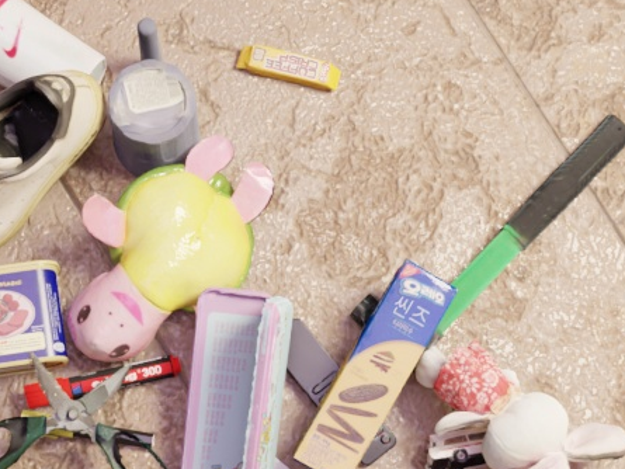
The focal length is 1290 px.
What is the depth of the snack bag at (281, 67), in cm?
124.2
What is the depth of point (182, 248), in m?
1.14
